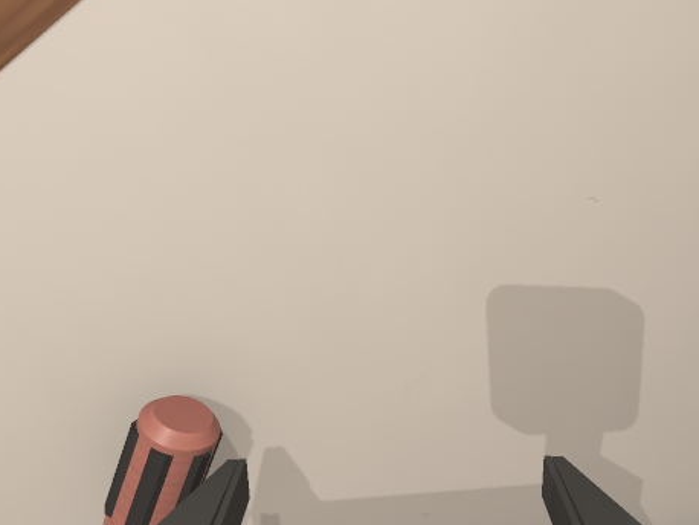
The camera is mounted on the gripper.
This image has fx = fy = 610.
| tool-frame move to the screwdriver at (159,467) (cm; use signs: + is left and up and forward) | (+6, +1, -1) |
| the spot at pixel (612,298) distance from fingertips (cm) | 10 |
| end effector line-up move for the spot at pixel (612,31) (cm; count left and up as positive) | (-6, +12) |
